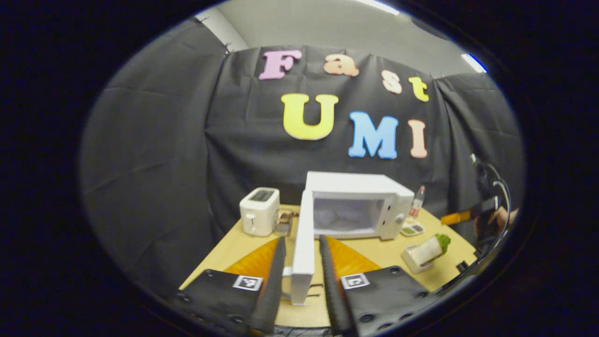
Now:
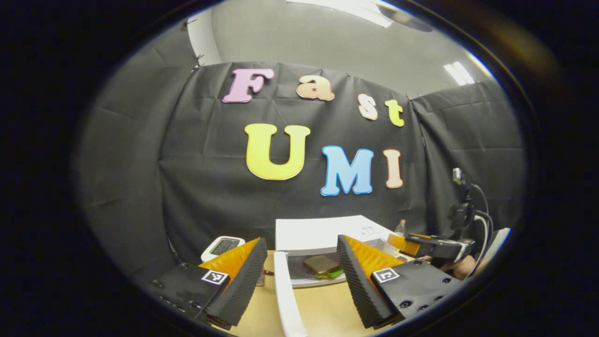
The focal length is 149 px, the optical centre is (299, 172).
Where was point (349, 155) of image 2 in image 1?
[375, 121]
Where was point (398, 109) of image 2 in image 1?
[422, 86]
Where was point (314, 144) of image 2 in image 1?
[342, 112]
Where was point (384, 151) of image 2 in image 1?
[409, 121]
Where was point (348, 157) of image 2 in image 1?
[374, 123]
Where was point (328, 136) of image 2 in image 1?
[355, 105]
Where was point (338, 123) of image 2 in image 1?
[364, 94]
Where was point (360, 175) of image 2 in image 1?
[385, 140]
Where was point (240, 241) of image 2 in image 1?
[275, 192]
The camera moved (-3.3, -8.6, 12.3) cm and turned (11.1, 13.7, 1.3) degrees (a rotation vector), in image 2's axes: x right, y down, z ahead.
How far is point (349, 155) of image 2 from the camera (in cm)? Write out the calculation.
Same point in image 1: (375, 121)
Lens distortion: too large to triangulate
Depth by eye ≈ 87.2 cm
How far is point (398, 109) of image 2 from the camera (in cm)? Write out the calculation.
Same point in image 1: (422, 86)
Lens distortion: too large to triangulate
Depth by eye ≈ 100.8 cm
